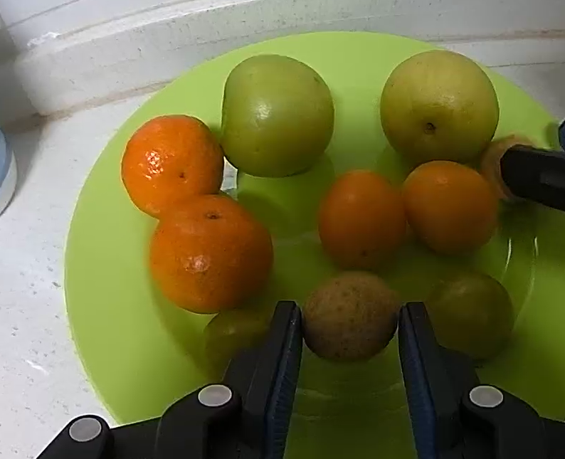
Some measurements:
depth of point <352, 101>

20.4 cm

How much further from the lens than point <386, 339> is point <41, 258>?

7.3 cm

Give the depth of point <87, 433> relative to the camera.

7.1 cm

How far into the scene is point <278, 135>, counting from the camera?

16.0 cm

Say how far point <352, 101> is from point <41, 258>.

17.0 cm

At what distance from the camera does point <50, 287> appear?

18.0 cm

How far off is point <262, 114> from whoever took this picture?

15.7 cm

